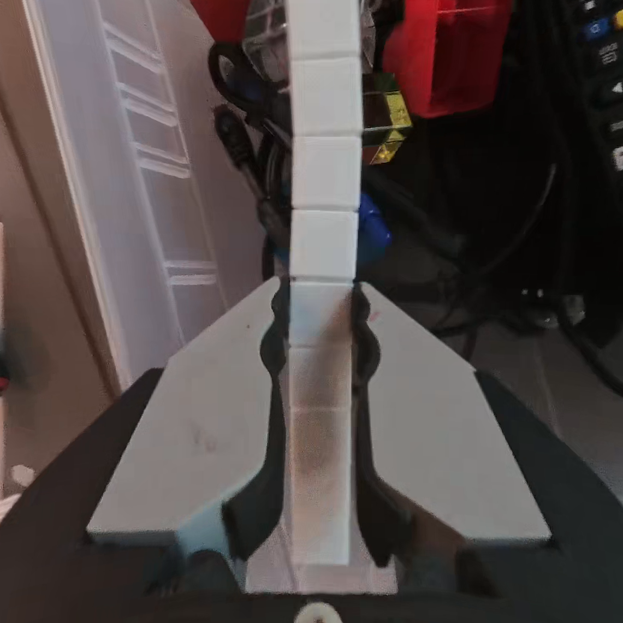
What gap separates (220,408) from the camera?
3.35 inches

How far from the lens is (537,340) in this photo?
18.4cm

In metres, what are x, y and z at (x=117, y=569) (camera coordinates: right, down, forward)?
(-0.026, 0.035, 0.060)

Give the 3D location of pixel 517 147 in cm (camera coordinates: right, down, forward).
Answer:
(8.2, -6.5, 17.4)

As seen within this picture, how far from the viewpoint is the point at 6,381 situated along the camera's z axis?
32.6cm

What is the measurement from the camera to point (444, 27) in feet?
0.507

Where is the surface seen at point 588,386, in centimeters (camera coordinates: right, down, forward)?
(11.5, 3.1, 17.7)

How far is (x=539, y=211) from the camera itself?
0.158 m

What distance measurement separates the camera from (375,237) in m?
0.164

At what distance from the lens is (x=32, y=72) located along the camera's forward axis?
11.97 inches

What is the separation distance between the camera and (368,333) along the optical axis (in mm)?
108

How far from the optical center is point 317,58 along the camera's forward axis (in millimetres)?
123

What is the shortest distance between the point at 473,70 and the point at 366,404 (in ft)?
0.453
